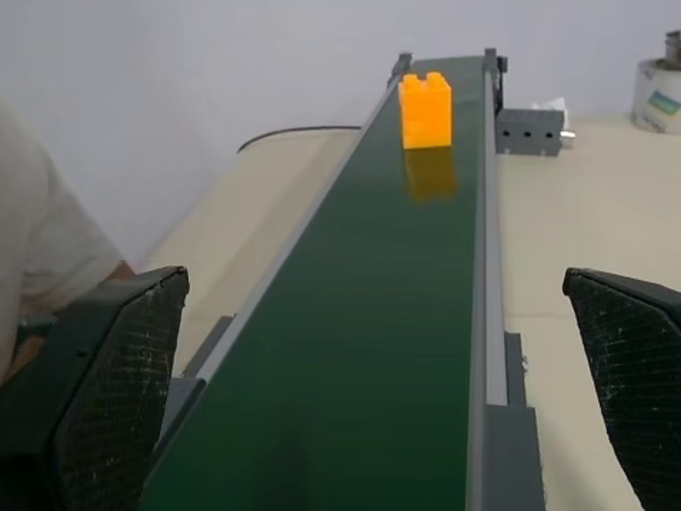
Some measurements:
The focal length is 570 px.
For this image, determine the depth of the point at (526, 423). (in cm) About 15 centimeters from the camera.
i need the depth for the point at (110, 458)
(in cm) The camera is 7 centimeters from the point at (110, 458).
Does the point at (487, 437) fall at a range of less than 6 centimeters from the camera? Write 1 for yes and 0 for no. 0
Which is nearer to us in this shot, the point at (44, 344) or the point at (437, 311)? The point at (44, 344) is in front.
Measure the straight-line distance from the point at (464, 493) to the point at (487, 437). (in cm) About 2 centimeters apart.
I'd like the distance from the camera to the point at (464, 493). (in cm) Estimated at 13 centimeters.
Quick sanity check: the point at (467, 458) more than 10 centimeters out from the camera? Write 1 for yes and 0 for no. 1
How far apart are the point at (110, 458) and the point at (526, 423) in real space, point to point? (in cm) My estimate is 12 centimeters.
